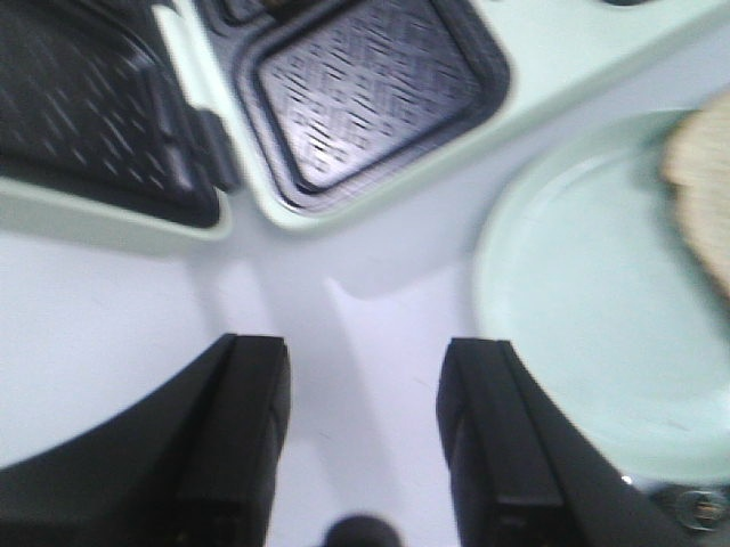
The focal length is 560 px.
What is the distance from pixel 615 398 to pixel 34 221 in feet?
0.88

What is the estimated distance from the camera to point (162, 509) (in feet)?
0.23

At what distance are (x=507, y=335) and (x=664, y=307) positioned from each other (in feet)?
0.26

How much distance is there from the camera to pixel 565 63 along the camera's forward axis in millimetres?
273

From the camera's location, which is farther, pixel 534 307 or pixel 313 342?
pixel 313 342

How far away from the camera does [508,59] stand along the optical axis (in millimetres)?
280

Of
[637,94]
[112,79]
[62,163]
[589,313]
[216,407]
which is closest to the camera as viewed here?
[216,407]

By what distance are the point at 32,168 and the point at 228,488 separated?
0.500 ft

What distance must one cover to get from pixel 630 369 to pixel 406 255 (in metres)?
0.13

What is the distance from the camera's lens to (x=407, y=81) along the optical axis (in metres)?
0.30

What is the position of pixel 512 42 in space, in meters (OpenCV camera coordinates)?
(0.074, -0.103, 0.282)

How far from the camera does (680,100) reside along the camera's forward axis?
311 millimetres

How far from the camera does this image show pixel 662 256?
0.29 meters

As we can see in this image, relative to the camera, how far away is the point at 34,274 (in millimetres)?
410

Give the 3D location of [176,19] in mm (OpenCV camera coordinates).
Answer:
(-115, -138, 341)

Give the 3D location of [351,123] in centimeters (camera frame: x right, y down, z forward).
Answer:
(-0.8, -6.8, 30.3)

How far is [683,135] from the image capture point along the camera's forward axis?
0.28m

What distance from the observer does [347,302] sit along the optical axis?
0.34 meters

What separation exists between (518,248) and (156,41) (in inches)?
9.07

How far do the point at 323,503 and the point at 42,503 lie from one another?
0.922 ft

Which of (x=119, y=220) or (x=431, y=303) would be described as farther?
(x=431, y=303)

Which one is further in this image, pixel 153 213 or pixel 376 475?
pixel 376 475

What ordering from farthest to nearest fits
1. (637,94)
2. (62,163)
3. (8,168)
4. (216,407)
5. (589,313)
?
1. (637,94)
2. (589,313)
3. (62,163)
4. (8,168)
5. (216,407)
